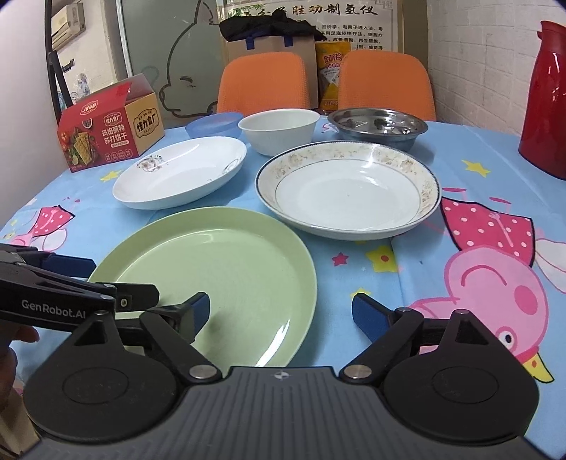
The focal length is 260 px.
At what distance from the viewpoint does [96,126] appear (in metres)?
0.39

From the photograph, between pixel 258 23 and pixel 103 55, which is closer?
pixel 258 23

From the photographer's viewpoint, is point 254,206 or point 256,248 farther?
point 254,206

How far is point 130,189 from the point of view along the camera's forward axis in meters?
0.30

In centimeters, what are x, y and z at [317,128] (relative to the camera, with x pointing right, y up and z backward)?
(6.0, 17.6, -42.9)

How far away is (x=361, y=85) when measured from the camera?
800 millimetres

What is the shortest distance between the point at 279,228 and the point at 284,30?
1122 mm

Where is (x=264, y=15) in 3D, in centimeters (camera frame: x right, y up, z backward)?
(-9.5, 110.2, -101.6)

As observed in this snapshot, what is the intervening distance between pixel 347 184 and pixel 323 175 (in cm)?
3.1

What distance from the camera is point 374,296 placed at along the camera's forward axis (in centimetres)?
16.3

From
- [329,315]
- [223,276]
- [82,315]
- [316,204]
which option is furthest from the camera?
[316,204]

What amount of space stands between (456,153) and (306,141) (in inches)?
9.25

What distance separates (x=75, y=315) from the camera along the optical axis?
0.09m

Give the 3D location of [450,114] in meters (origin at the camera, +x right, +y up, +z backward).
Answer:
(0.706, 0.489, -0.874)

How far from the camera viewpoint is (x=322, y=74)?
3.556 ft

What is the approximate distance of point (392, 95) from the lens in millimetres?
790

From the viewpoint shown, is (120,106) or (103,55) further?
(103,55)

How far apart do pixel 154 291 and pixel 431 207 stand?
217mm

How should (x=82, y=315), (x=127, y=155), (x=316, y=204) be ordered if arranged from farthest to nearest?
(x=127, y=155) > (x=316, y=204) > (x=82, y=315)

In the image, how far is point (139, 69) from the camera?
128.4 cm

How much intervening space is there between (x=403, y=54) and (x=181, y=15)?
1.23 m

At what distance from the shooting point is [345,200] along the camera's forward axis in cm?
24.9

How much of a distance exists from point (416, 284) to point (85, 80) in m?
2.28
